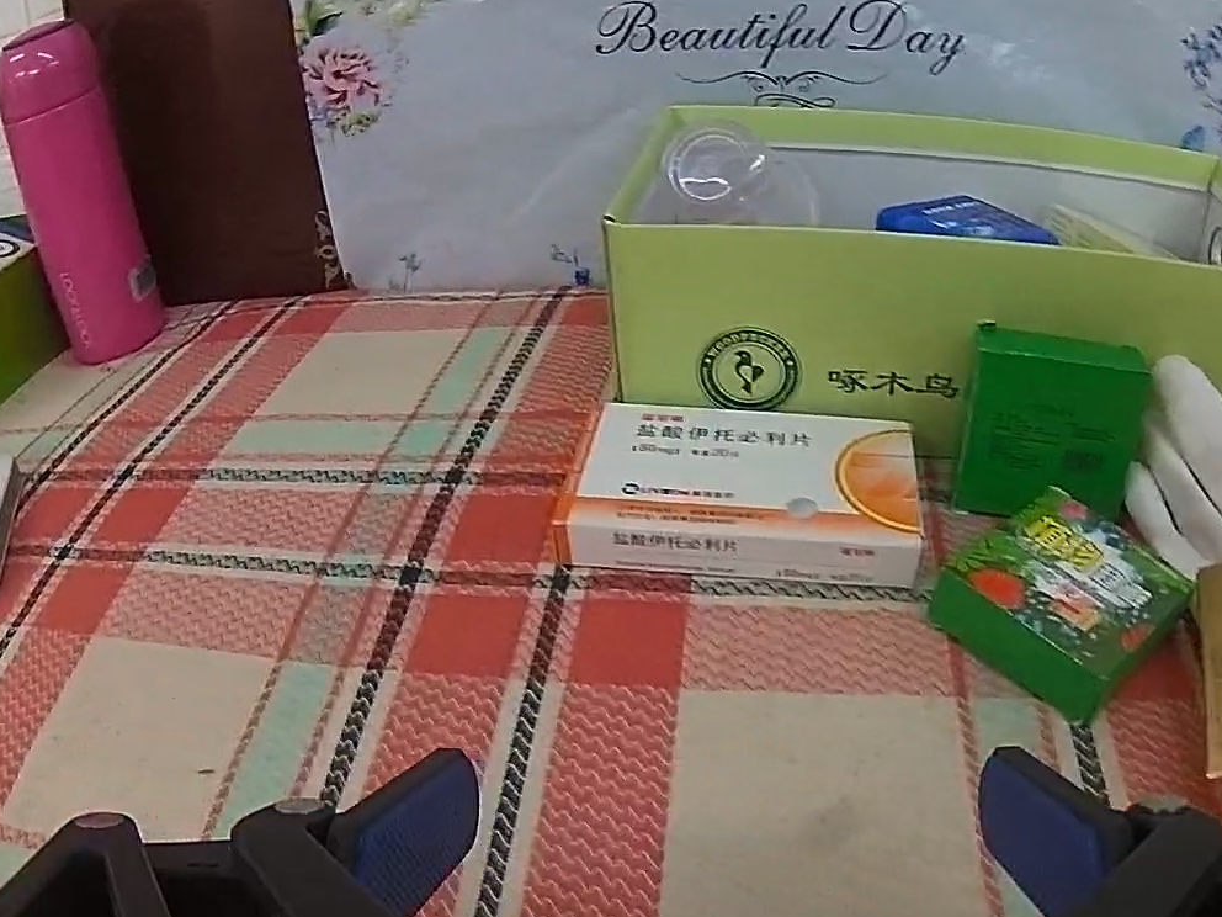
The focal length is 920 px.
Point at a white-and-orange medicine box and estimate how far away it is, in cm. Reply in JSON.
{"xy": [736, 494], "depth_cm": 28.6}
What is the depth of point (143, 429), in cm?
35.5
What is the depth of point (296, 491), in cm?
31.9
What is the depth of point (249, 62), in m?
0.386
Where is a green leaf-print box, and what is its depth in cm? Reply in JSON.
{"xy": [1057, 599], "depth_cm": 24.9}
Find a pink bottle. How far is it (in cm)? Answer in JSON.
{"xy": [51, 99], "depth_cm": 33.1}
